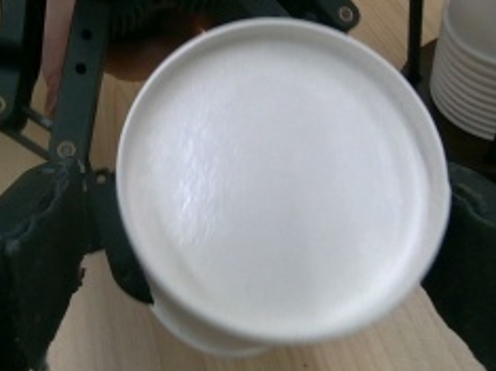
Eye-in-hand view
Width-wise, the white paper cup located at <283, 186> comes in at 0.053 m.
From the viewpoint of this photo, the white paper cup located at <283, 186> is 0.077 m away.
